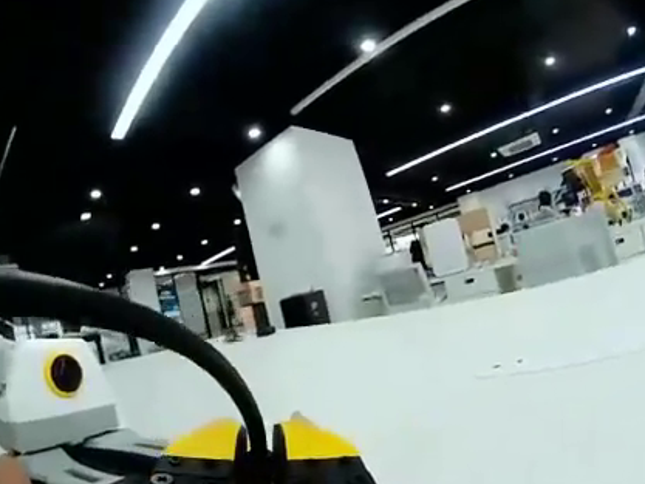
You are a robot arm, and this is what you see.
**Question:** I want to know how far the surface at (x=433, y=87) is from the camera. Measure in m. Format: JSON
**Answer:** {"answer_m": 3.56}

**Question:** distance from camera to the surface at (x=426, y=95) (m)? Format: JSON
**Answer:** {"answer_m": 3.72}

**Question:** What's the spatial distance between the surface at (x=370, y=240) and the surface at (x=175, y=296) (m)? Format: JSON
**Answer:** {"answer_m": 3.23}

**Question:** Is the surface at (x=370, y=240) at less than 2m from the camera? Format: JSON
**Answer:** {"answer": false}

